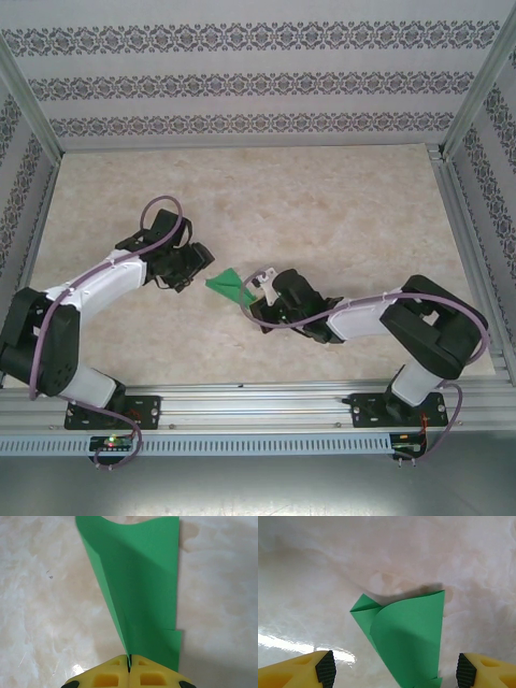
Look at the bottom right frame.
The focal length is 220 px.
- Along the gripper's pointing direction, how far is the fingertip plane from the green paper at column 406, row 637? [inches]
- 2.9 in
